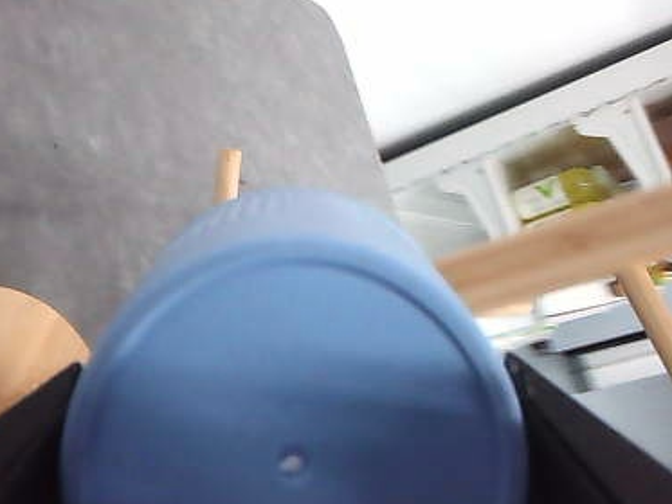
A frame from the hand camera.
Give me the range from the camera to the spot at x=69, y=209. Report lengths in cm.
51.7 centimetres.
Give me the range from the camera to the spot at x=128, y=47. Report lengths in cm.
63.5 centimetres.
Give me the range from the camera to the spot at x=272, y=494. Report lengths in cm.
9.8 centimetres.
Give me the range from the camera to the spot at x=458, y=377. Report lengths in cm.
10.0 centimetres.
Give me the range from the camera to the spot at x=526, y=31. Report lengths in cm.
139.9 centimetres.
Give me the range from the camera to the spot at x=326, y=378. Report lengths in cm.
9.8 centimetres.
